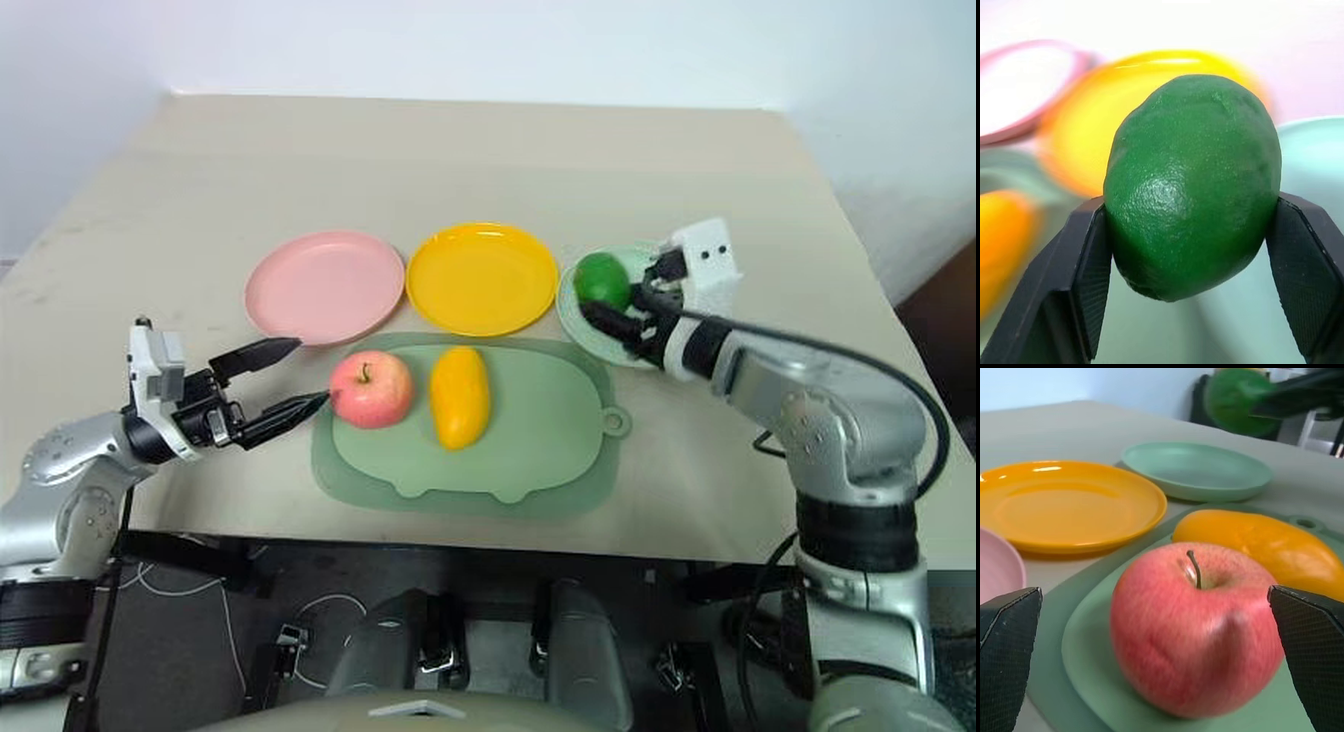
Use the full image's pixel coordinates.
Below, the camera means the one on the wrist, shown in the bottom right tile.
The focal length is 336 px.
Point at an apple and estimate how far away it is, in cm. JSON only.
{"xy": [1198, 627], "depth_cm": 11.3}
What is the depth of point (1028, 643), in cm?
9.2
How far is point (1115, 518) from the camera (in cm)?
31.2
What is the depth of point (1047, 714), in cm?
14.6
